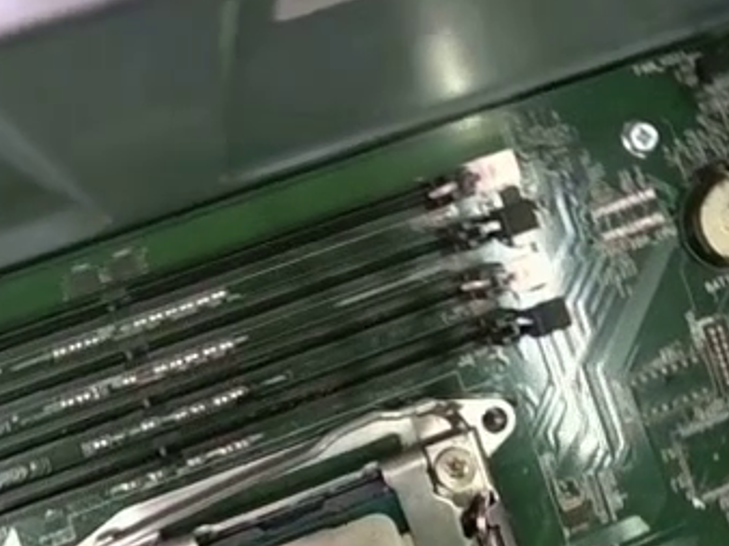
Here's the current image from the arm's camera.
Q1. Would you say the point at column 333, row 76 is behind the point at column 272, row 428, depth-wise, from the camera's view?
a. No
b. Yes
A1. a

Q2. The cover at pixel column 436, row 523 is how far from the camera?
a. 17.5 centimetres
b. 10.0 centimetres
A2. a

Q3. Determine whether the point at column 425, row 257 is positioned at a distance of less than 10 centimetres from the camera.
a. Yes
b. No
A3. b

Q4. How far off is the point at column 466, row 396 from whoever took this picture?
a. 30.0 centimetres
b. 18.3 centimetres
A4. b

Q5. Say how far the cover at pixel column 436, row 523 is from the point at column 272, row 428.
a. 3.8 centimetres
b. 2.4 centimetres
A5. a

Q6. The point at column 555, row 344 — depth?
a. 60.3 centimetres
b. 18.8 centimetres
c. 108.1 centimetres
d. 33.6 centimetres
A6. b

